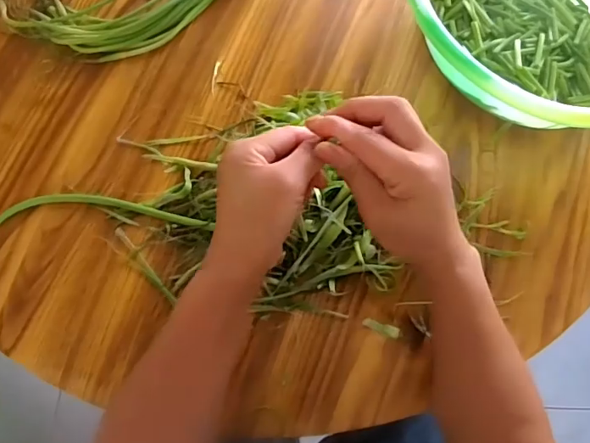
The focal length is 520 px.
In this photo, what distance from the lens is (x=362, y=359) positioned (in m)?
0.41

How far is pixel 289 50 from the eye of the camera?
19.96 inches

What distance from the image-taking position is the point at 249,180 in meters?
0.33

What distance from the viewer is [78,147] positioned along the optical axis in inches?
18.22

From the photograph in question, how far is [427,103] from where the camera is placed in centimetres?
49.0

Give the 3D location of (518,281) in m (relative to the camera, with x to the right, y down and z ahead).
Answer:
(0.199, 0.060, 0.438)

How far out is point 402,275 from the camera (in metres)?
0.43

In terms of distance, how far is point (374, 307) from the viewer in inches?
16.78

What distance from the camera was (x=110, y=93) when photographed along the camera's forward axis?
0.48 m

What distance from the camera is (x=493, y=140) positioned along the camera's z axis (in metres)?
0.48
